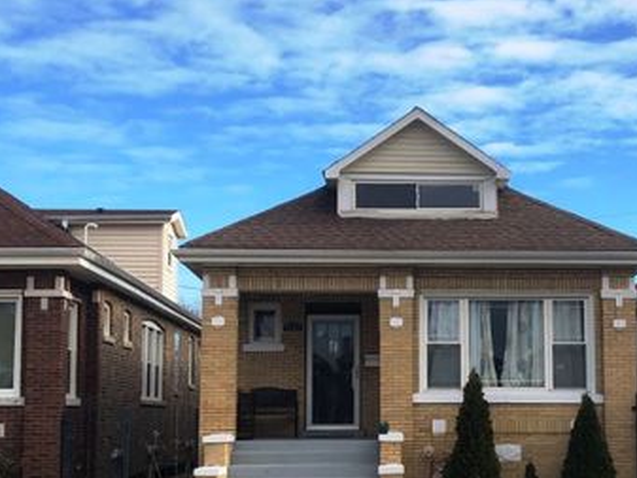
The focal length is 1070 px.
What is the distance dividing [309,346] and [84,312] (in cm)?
389

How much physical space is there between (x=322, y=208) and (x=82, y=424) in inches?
217

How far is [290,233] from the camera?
689 inches

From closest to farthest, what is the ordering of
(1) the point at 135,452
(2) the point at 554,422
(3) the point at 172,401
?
(2) the point at 554,422 → (1) the point at 135,452 → (3) the point at 172,401

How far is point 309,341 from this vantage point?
749 inches

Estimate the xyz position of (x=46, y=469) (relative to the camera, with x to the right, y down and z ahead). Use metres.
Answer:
(-4.07, 3.47, 16.31)

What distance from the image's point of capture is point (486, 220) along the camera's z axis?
18106mm

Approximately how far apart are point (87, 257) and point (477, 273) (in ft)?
20.0

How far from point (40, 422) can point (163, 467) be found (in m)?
8.00

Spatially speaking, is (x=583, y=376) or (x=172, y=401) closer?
(x=583, y=376)

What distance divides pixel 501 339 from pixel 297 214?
161 inches

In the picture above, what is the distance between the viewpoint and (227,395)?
649 inches

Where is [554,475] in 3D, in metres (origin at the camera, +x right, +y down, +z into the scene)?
(3.72, 3.72, 16.50)

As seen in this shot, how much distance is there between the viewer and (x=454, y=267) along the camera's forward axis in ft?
56.0

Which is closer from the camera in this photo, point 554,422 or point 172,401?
point 554,422

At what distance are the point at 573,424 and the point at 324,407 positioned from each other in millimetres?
4677

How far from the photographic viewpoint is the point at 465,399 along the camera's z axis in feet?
52.0

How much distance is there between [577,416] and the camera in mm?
15909

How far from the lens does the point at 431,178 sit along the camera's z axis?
734 inches

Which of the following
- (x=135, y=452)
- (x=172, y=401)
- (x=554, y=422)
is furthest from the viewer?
(x=172, y=401)

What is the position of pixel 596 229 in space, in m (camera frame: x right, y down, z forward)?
(4.58, -0.16, 17.47)

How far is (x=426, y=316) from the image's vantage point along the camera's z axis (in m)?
17.2
